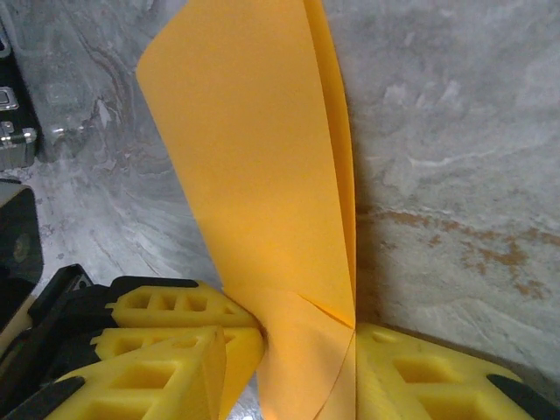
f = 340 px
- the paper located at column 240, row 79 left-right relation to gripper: Left
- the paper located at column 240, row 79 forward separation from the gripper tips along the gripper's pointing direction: 0.04 m
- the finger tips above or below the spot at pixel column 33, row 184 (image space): Below
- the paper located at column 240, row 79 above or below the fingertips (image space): Above
